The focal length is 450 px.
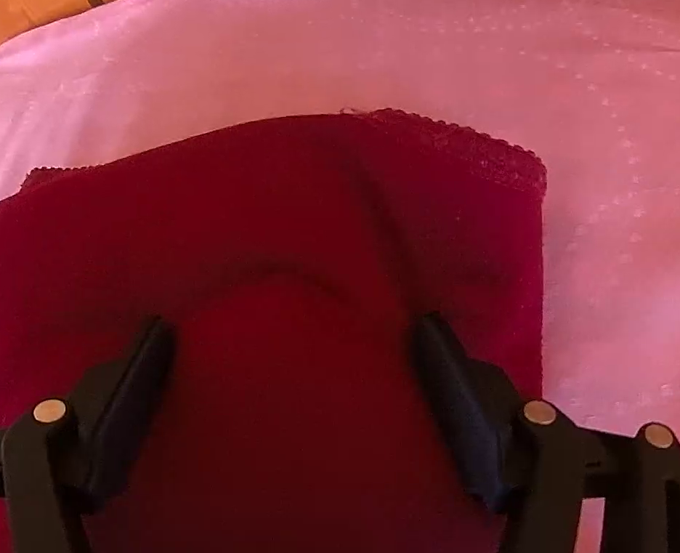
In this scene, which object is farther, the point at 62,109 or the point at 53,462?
the point at 62,109

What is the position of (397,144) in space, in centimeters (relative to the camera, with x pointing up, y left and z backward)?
(4.2, -1.9, -13.9)

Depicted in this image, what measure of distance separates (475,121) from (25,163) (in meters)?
0.282

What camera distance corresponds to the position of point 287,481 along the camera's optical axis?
96 millimetres

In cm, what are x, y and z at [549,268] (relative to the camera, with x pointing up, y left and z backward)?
(0.1, -7.0, -13.9)

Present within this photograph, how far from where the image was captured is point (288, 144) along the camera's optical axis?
139 mm

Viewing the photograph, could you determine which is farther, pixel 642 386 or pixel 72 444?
pixel 642 386

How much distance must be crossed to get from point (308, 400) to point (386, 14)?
23.1 centimetres

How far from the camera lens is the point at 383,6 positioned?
9.52 inches

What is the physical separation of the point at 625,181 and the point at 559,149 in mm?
32

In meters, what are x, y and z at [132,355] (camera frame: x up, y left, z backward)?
(-0.020, 0.048, -0.096)

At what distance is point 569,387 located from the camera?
0.383 ft

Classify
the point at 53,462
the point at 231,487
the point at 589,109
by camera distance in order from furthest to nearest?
the point at 589,109 → the point at 231,487 → the point at 53,462

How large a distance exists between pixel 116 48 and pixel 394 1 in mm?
222

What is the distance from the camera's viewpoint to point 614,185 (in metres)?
0.149

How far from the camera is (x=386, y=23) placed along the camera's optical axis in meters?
0.232

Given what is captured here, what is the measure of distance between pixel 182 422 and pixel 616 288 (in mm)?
137

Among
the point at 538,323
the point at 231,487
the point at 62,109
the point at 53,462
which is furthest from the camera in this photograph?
the point at 62,109

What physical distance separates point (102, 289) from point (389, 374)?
9.2 cm

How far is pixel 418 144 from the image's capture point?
13.8cm

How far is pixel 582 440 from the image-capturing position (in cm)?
7.1

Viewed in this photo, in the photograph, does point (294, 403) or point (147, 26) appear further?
point (147, 26)

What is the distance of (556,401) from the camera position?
0.116 meters
